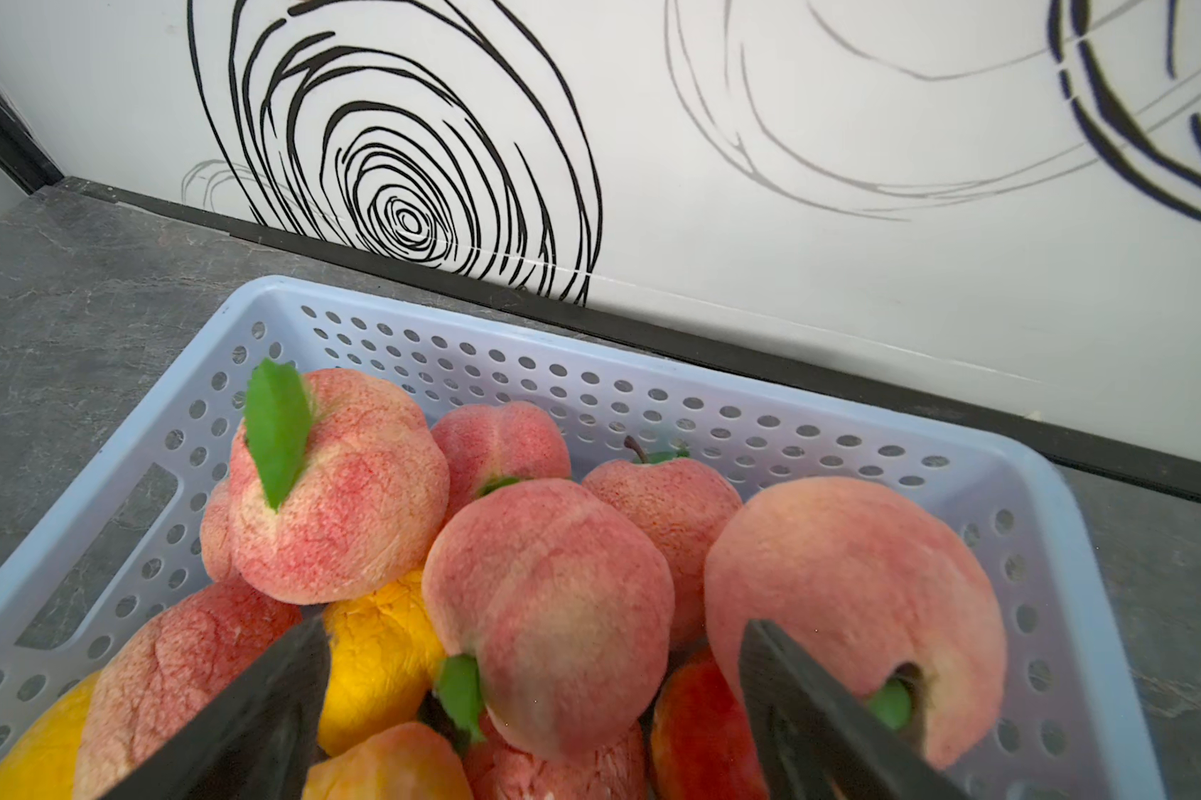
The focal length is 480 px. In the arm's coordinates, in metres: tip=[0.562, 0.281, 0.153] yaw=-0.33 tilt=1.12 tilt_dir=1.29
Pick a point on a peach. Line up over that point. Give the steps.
Peach: pixel (829, 558)
Spot straight below the gripper: (544, 663)
Gap right in the picture ≈ 0.068 m
Gap up in the picture ≈ 0.019 m
Picture right, in the arm's axes = (cos(yaw), sin(yaw)) = (cos(-0.33), sin(-0.33)) = (0.946, -0.324)
Picture up, in the arm's axes = (-sin(yaw), cos(yaw)) = (0.324, 0.946)
Move = gap right · picture right + gap up · picture up = 0.068 · (0.946, -0.324) + 0.019 · (0.324, 0.946) = (0.070, -0.004) m
New position = tip + move = (0.562, 0.281) + (0.070, -0.004) = (0.632, 0.277) m
Distance to move = √(0.070² + (-0.004)²) = 0.070 m
Lined up before moving (within 0.02 m)? 0.070 ≥ 0.02, so no
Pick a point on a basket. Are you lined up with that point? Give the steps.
Basket: pixel (1067, 744)
Spot straight below the gripper: (544, 663)
Gap right in the picture ≈ 0.139 m
Gap up in the picture ≈ -0.012 m
Picture right, in the arm's axes = (cos(yaw), sin(yaw)) = (cos(-0.33), sin(-0.33)) = (0.946, -0.324)
Picture up, in the arm's axes = (-sin(yaw), cos(yaw)) = (0.324, 0.946)
Move = gap right · picture right + gap up · picture up = 0.139 · (0.946, -0.324) + (-0.012) · (0.324, 0.946) = (0.128, -0.056) m
New position = tip + move = (0.562, 0.281) + (0.128, -0.056) = (0.690, 0.225) m
Distance to move = √(0.128² + (-0.056)²) = 0.140 m
Lined up (within 0.02 m)? 0.140 ≥ 0.02, so no
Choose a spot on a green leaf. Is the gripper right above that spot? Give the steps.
Green leaf: pixel (280, 419)
Spot straight below the gripper: (544, 663)
Gap right in the picture ≈ -0.066 m
Gap up in the picture ≈ 0.047 m
Picture right, in the arm's axes = (cos(yaw), sin(yaw)) = (cos(-0.33), sin(-0.33)) = (0.946, -0.324)
Picture up, in the arm's axes = (-sin(yaw), cos(yaw)) = (0.324, 0.946)
Move = gap right · picture right + gap up · picture up = -0.066 · (0.946, -0.324) + 0.047 · (0.324, 0.946) = (-0.047, 0.066) m
New position = tip + move = (0.562, 0.281) + (-0.047, 0.066) = (0.515, 0.347) m
Distance to move = √((-0.047)² + 0.066²) = 0.081 m
Lined up (within 0.02 m)? 0.081 ≥ 0.02, so no
